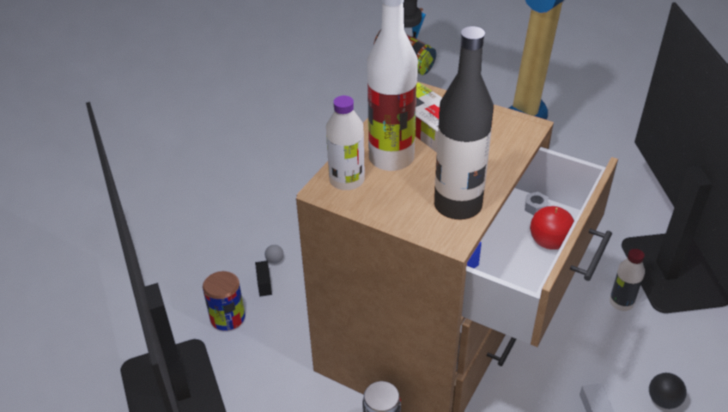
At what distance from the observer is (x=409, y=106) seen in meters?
1.23

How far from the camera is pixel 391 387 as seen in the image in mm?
1400

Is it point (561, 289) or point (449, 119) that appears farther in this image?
point (561, 289)

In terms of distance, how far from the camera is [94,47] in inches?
96.88

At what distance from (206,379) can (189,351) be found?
81mm

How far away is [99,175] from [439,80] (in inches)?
38.31

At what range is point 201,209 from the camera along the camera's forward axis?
6.285 feet

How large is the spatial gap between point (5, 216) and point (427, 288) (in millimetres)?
1175

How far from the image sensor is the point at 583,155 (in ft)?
6.69

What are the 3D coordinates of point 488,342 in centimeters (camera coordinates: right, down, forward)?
(22.9, 25.0, 146.8)

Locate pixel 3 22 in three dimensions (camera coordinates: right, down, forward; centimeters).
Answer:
(-116.3, -59.2, 258.1)

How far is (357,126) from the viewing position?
1201 mm

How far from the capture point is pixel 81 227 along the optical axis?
1.88 meters

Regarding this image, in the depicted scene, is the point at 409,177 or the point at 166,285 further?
the point at 166,285

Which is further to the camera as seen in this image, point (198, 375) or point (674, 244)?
point (674, 244)

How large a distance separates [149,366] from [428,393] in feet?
1.84

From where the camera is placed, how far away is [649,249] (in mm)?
1782

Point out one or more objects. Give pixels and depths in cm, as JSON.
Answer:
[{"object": "ball", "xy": [274, 254], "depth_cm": 175.3}, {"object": "nut", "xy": [533, 200], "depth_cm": 144.6}]
